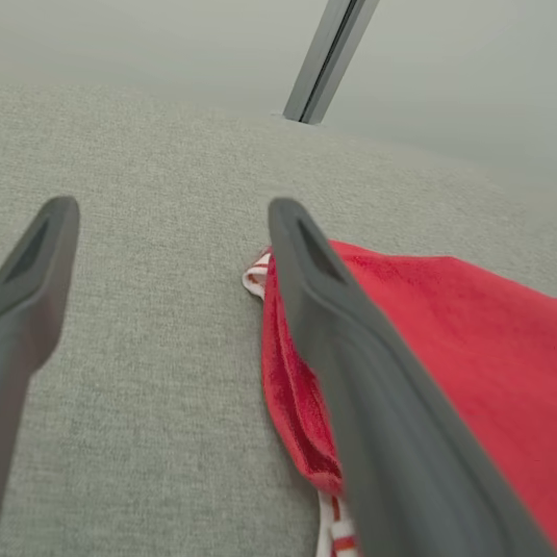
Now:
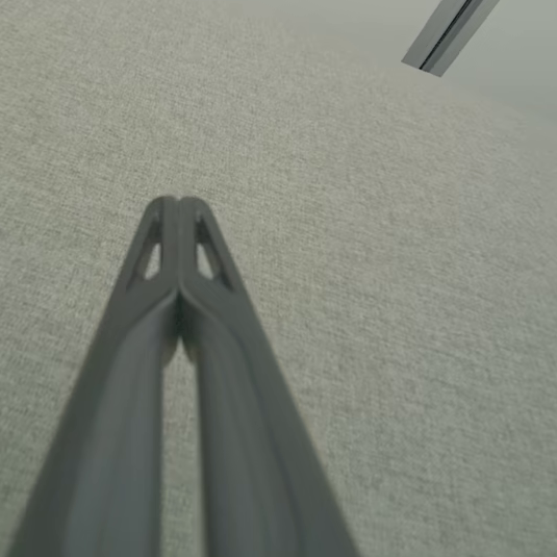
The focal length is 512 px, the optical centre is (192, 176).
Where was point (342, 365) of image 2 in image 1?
[200, 463]
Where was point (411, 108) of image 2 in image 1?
[275, 168]
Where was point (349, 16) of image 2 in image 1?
[230, 71]
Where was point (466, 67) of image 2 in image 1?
[346, 102]
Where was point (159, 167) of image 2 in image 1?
hidden
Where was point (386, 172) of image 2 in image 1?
[247, 241]
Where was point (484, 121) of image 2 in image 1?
[346, 166]
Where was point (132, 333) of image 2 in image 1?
on the gripper
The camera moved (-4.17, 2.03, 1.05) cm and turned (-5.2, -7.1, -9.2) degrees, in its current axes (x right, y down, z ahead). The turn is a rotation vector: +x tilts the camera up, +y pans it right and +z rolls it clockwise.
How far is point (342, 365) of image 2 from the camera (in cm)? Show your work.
Match in image 1: (200, 463)
Lens distortion: small
With the camera's turn undone = (200, 463) rotated by (5.2, 7.1, 9.2) degrees = (221, 409)
Shift in x = 221 − 342 = -121 px
Pixels from centre = 221 − 192 = 29 px
Depth = (focal length × move right − pixels from centre × move ahead) ÷ shift = (512 × (-4.17) − 29 × 1.05) ÷ (-121) = (-2135.04 − 30.45) ÷ (-121) = -2165.49 ÷ (-121) = 17.9 cm
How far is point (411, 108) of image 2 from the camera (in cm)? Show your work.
Match in image 1: (275, 168)
Lens distortion: small
With the camera's turn undone = (275, 168) rotated by (5.2, 7.1, 9.2) degrees = (346, 140)
Shift in x = 346 − 411 = -65 px
Pixels from centre = 346 − 192 = 154 px
Depth = (focal length × move right − pixels from centre × move ahead) ÷ shift = (512 × (-4.17) − 154 × 1.05) ÷ (-65) = (-2135.04 − 161.7) ÷ (-65) = -2296.74 ÷ (-65) = 35.3 cm
